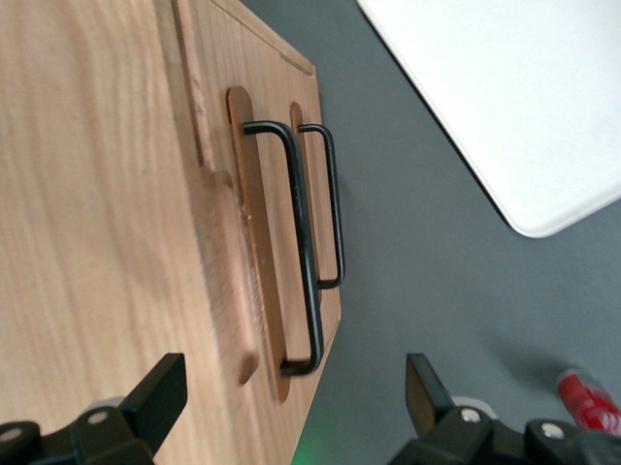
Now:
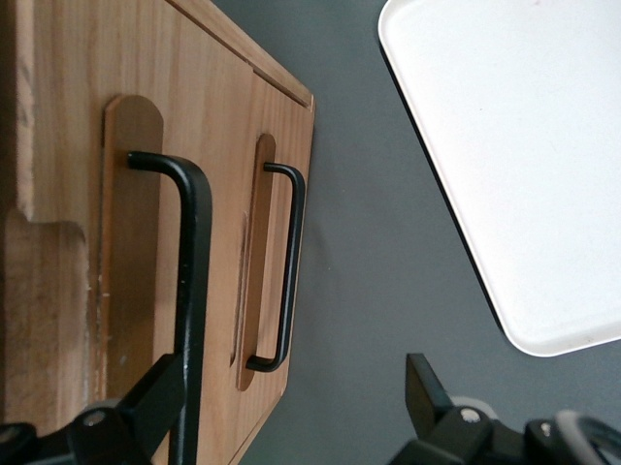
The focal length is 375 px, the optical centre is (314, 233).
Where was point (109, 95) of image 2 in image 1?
[225, 89]
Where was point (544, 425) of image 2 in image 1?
on the gripper
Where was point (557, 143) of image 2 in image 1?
[524, 59]
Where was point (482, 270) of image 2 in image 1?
[482, 179]
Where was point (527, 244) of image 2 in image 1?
[515, 149]
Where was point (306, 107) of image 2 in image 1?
[311, 75]
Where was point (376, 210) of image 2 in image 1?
[386, 150]
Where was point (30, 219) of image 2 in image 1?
[213, 170]
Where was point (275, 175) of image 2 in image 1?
[305, 134]
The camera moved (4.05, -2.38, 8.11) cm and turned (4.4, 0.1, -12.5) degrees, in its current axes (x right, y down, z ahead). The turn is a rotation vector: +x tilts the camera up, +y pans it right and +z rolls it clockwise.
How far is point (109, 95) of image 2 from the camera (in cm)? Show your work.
Same point in image 1: (225, 89)
Lens distortion: small
Corrected for the turn = (225, 89) rotated by (-4.4, -0.1, 12.5) degrees = (256, 106)
Disparity in x = 256 - 109 = 147 px
Pixels from centre = 256 - 314 = -58 px
Depth = (focal length * move right - pixels from centre * move ahead) / disparity = (375 * 4.05 - (-58) * 8.11) / 147 = (1518.75 - (-470.38)) / 147 = 1989.13 / 147 = 13.5 cm
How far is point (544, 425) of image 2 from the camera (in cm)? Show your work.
Same point in image 1: it moves with the camera, so can't triangulate
Depth ~ 9.0 cm
